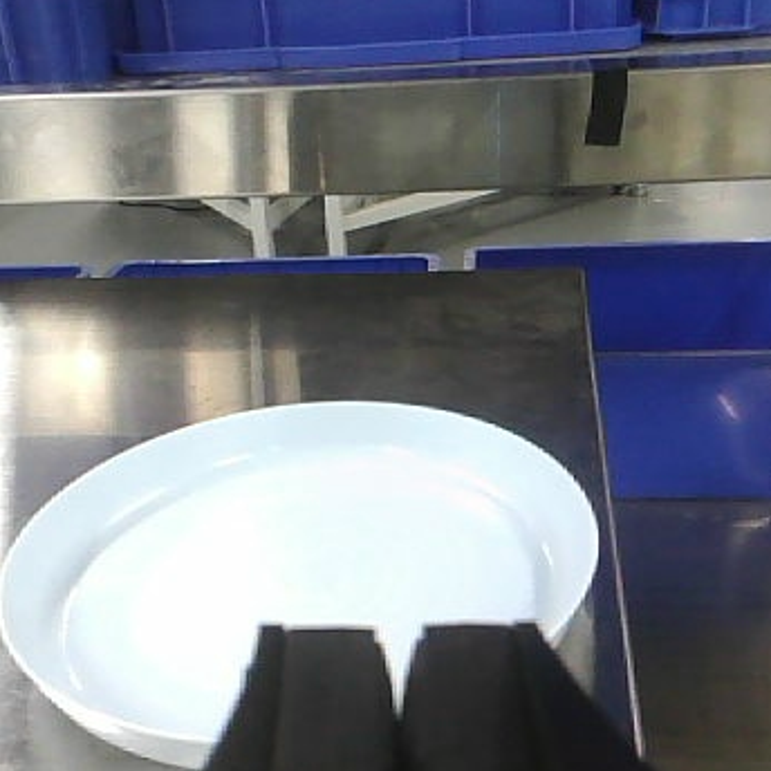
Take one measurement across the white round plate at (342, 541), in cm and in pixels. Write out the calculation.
Physical size: about 18.0 cm
Opposite edges: (15, 659), (558, 465)
Size in pixels = sqrt((558 - 15)^2 + (659 - 465)^2) = 577 px
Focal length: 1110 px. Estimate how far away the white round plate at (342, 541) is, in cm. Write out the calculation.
Distance from the camera = focal length * physical size / size in pixels = 1110 * 18.0 / 577 = 34.6 cm
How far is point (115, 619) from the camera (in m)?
0.343
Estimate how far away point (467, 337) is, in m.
0.527
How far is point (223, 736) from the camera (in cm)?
9.7
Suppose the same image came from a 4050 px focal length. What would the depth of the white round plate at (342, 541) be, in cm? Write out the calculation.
Distance from the camera = focal length * physical size / size in pixels = 4050 * 18.0 / 577 = 126.3 cm
